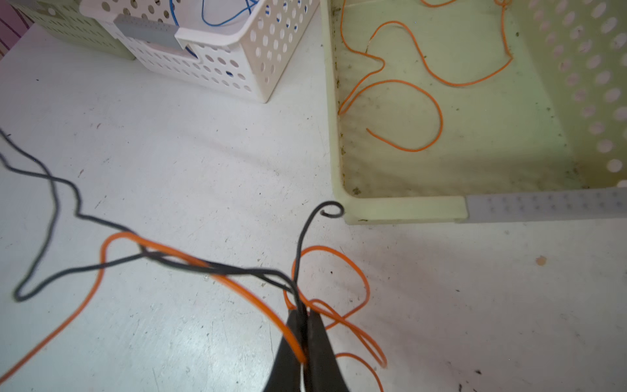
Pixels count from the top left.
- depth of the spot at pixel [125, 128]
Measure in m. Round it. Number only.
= 0.28
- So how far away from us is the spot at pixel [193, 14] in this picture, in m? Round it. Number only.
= 0.33
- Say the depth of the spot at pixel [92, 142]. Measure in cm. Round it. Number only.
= 28
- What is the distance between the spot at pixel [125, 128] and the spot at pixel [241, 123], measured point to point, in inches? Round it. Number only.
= 6
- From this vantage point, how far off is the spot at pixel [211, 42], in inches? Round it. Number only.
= 7
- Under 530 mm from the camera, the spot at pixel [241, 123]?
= yes
